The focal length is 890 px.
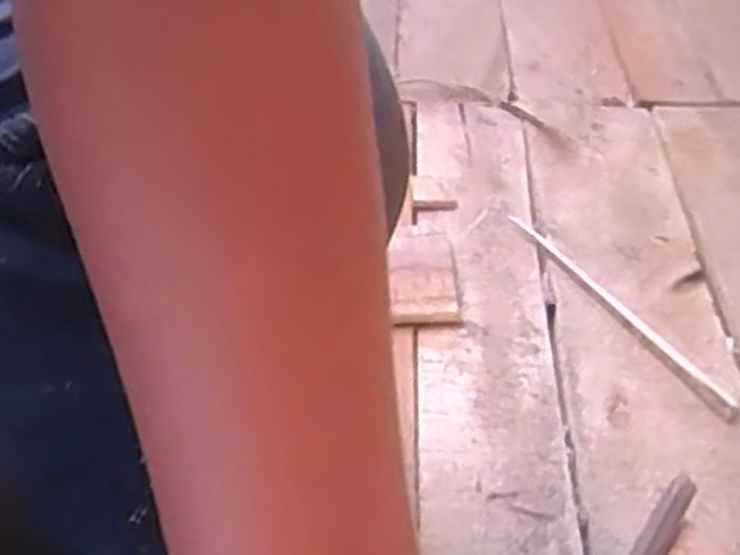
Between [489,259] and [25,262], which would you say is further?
[489,259]

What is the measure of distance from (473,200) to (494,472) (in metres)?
0.205

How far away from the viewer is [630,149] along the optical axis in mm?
609

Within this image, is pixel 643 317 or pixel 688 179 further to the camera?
pixel 688 179

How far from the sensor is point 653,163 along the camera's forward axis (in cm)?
59.7

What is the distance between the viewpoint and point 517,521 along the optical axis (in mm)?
396

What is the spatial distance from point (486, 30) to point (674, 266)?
273 millimetres

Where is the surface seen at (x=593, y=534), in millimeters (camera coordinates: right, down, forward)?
(98, 112, 390)

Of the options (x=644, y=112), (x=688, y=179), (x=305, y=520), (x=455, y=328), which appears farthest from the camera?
(x=644, y=112)

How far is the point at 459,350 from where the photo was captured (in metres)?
0.471

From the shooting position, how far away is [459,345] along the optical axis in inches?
18.62

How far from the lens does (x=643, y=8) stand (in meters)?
0.782

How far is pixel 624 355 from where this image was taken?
46.8cm

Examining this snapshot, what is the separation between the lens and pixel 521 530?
392 millimetres

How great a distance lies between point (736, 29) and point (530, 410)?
417 millimetres

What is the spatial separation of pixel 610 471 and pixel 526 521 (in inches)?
1.95

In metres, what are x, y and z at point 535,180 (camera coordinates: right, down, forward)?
(0.109, -0.063, 0.584)

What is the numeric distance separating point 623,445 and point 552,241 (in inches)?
5.83

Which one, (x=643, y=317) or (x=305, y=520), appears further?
(x=643, y=317)

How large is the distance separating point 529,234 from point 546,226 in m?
0.015

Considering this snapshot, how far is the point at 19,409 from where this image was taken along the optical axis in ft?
0.684

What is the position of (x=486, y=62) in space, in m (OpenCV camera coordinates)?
(0.087, -0.159, 0.660)

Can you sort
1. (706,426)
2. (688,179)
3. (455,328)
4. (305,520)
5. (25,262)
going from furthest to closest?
(688,179), (455,328), (706,426), (25,262), (305,520)
